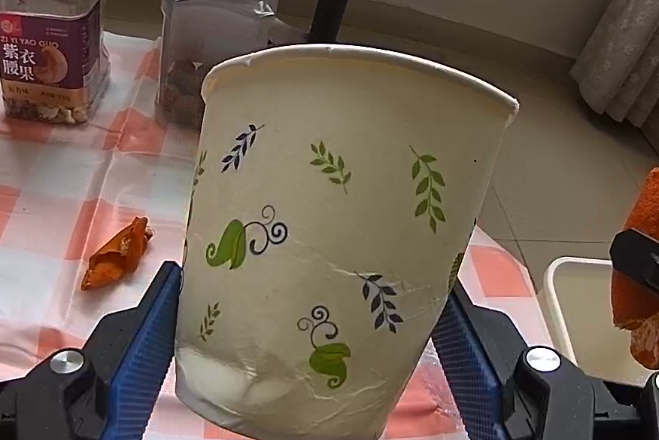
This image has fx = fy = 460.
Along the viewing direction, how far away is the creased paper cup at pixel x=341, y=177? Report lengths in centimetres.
8.5
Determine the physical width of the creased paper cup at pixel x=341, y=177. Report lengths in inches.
2.3
